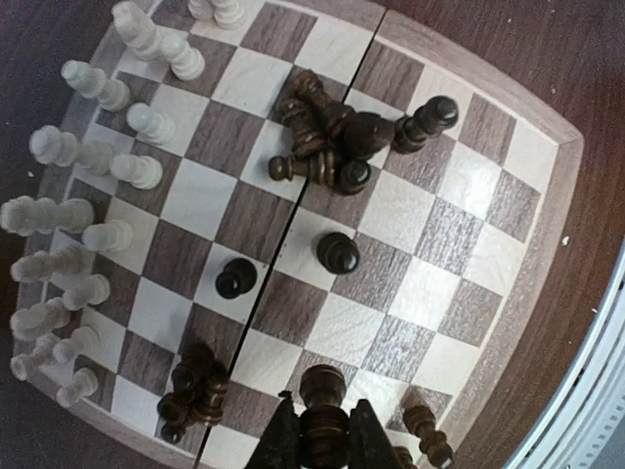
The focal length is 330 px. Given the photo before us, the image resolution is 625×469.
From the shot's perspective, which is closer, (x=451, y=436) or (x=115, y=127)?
(x=115, y=127)

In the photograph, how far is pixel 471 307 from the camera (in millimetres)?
156

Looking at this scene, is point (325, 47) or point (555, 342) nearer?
point (325, 47)

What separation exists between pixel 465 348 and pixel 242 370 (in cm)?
11.6

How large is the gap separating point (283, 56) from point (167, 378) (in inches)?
6.77

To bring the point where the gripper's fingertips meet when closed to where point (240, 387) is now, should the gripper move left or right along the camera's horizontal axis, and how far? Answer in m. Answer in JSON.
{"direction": "left", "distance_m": 0.042}

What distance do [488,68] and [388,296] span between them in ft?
0.438

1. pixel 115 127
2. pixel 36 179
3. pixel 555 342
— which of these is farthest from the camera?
pixel 555 342

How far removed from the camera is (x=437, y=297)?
0.154 m

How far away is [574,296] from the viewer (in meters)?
0.187

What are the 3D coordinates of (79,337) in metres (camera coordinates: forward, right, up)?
(0.135, -0.126, -0.049)

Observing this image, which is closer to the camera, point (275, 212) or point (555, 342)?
point (275, 212)

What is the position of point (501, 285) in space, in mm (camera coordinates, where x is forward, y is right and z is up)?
(156, 95, -22)

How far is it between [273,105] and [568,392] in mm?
291

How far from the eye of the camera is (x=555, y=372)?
0.192 m

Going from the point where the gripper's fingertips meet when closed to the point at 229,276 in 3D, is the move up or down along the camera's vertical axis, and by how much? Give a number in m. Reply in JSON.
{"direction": "up", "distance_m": 0.041}

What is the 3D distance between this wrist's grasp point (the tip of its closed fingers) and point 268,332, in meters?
0.064

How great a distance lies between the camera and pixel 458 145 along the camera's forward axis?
148mm

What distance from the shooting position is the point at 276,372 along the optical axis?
0.152m

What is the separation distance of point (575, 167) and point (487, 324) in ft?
0.358

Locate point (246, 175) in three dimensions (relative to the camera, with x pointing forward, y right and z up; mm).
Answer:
(144, -34, 31)

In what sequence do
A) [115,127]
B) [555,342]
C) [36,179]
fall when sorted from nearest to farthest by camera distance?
[115,127], [36,179], [555,342]

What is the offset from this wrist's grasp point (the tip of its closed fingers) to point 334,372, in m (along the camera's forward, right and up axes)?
(0.020, 0.004, 0.006)

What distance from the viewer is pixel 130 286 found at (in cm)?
14.5

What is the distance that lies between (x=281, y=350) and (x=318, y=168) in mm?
86

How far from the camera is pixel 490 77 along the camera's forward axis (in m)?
0.146

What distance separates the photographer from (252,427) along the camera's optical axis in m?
0.154
